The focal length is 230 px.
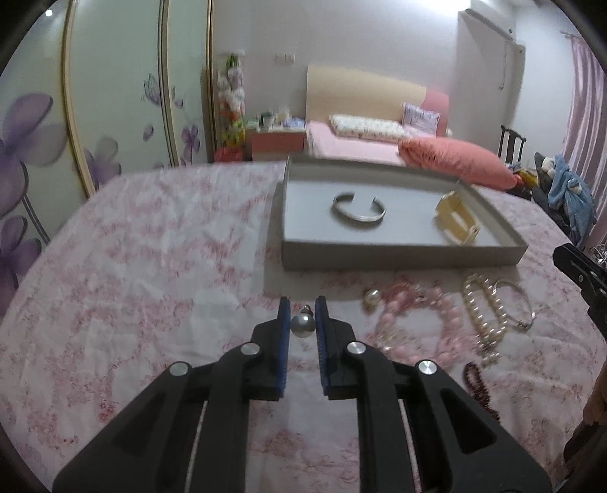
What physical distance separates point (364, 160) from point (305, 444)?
371 mm

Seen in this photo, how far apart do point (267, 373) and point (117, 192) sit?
462mm

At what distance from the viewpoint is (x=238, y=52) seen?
1399mm

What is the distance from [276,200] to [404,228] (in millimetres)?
170

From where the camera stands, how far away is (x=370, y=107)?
1831mm

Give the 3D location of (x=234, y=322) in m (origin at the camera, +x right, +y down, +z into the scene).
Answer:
(-0.053, 0.057, 0.167)

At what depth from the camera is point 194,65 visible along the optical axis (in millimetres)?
1246

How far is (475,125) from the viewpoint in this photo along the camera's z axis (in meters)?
1.916

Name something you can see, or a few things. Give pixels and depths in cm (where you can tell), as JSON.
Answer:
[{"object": "cream watch", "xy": [457, 222], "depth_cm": 24.6}, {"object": "grey pearl earring", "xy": [302, 325], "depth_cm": 11.7}, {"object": "dark red bead bracelet", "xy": [480, 383]}, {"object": "pink bead bracelet", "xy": [417, 326]}, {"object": "pink pillow", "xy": [455, 165], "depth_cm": 100.6}, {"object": "flowered wardrobe", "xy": [114, 95]}]

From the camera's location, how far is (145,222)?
10.18 inches

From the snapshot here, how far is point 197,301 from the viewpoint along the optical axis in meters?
0.179

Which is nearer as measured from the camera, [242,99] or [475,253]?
[475,253]

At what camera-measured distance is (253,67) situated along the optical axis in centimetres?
160.8

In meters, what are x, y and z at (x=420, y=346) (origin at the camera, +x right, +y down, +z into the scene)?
(0.092, 0.078, 0.155)

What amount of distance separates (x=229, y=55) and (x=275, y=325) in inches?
87.59

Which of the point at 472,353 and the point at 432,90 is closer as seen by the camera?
the point at 472,353

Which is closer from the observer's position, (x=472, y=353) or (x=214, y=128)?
(x=472, y=353)

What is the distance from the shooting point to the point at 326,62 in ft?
5.290
